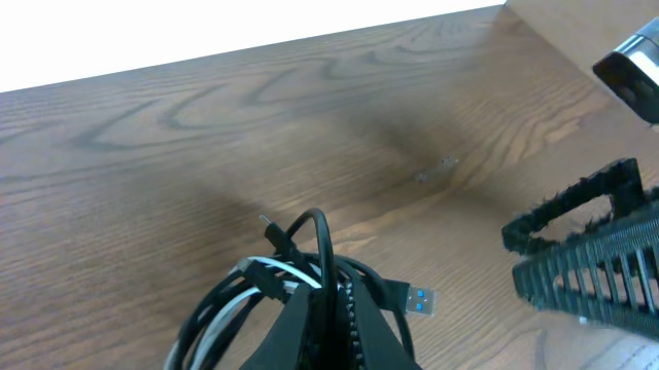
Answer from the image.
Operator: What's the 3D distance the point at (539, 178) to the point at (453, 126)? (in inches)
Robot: 6 in
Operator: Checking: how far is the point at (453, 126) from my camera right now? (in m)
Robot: Around 0.52 m.
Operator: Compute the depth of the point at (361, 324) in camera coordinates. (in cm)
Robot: Roughly 7 cm from the viewpoint.
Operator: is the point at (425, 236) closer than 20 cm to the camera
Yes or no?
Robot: no
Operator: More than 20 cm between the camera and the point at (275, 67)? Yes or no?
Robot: yes
